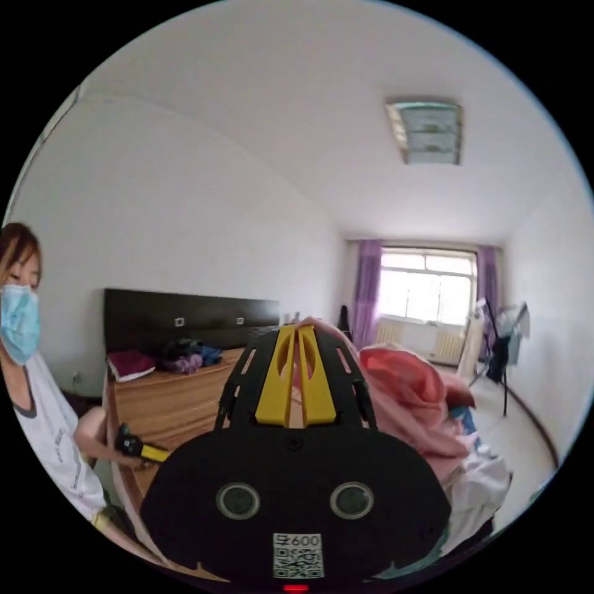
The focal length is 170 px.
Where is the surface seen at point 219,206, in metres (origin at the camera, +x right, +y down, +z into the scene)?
(-1.148, -1.458, 2.223)

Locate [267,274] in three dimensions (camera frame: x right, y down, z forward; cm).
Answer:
(-55.1, -56.3, 323.3)

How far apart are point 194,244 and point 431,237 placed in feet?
21.158

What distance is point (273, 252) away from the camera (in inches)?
129.62

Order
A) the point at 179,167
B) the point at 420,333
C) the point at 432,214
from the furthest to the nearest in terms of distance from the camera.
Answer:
1. the point at 420,333
2. the point at 432,214
3. the point at 179,167

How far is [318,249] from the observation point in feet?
15.163

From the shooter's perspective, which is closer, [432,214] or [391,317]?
[432,214]

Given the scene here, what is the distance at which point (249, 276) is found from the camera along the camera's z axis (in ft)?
9.469

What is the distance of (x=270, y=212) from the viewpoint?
3068 millimetres

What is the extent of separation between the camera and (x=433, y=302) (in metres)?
4.824

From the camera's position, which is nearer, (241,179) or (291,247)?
(241,179)

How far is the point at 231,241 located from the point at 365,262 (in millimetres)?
4889

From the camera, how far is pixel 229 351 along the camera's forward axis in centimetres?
248.1

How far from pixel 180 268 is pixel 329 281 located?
4.258 m

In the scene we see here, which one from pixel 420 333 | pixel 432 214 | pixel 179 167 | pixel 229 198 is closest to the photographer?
pixel 179 167

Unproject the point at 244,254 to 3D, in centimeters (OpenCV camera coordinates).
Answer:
(-87.3, -82.1, 274.7)

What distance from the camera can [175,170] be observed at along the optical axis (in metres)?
1.527

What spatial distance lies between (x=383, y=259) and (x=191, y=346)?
20.602 ft

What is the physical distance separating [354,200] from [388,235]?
2300mm

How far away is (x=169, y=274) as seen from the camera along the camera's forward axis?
181.9cm

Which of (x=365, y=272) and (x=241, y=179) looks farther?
(x=365, y=272)

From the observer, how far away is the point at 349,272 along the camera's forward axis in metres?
6.214

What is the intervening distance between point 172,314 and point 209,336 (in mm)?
600
